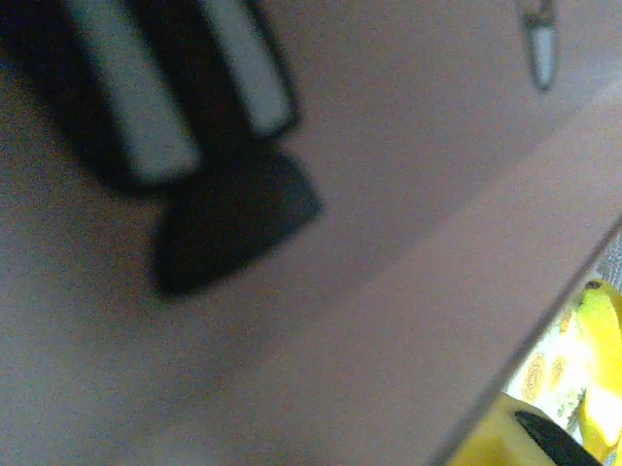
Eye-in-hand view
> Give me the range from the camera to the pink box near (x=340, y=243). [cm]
13.1 cm
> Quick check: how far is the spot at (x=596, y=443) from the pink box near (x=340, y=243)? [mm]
327 mm
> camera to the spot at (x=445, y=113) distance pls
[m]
0.160 m
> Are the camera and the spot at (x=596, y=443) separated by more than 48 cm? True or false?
false
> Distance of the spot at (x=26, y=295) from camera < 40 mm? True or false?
false
